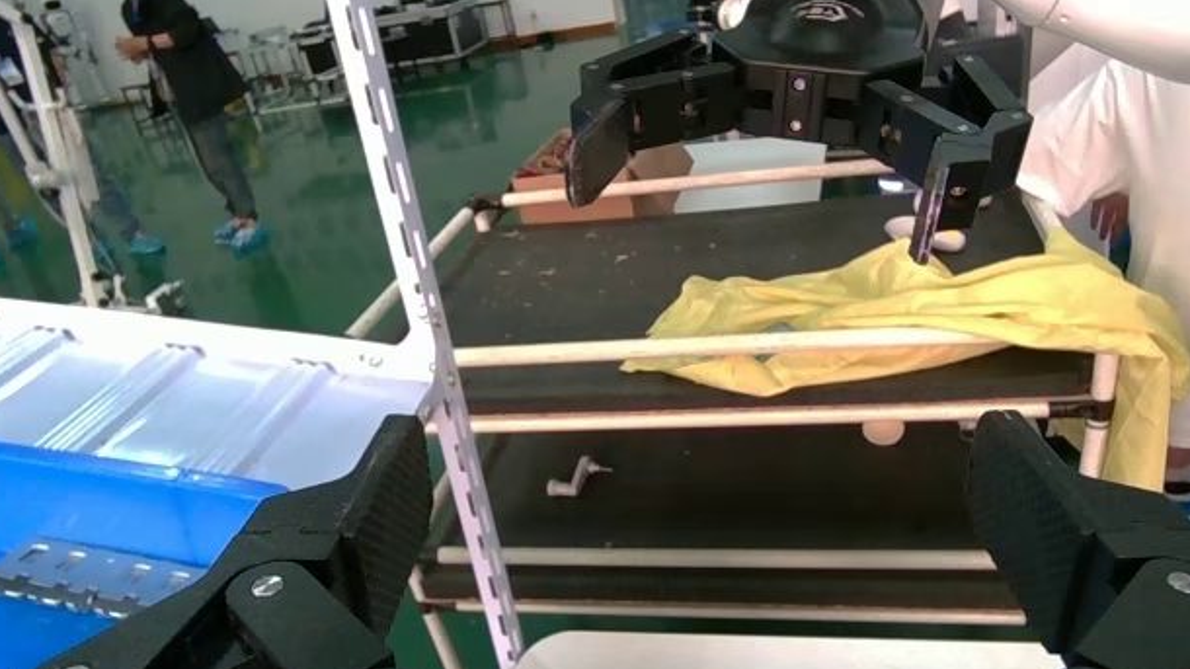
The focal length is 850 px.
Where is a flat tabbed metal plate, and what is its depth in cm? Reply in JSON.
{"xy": [90, 578], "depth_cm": 46.5}
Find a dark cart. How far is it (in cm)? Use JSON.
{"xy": [755, 484], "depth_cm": 155.2}
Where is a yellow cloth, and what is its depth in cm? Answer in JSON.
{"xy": [931, 297], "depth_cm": 113.5}
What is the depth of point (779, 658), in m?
0.77
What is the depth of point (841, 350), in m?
1.11
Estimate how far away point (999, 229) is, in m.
1.34
